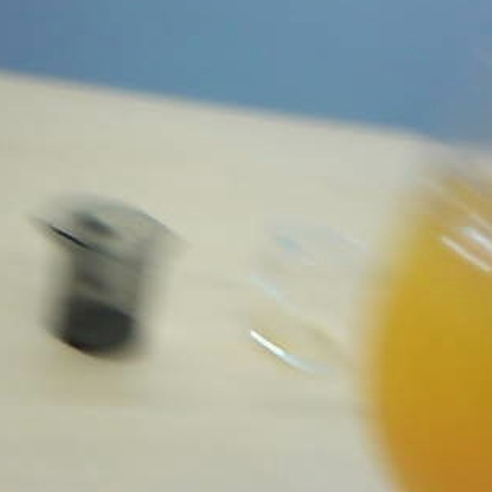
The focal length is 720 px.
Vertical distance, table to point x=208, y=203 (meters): 0.000
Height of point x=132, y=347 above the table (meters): 0.000
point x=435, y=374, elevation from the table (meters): 0.146
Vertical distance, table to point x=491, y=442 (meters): 0.141
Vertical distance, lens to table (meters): 0.223
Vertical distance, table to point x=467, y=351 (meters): 0.154
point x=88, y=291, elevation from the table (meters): 0.037
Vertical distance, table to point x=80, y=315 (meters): 0.021
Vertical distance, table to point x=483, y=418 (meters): 0.144
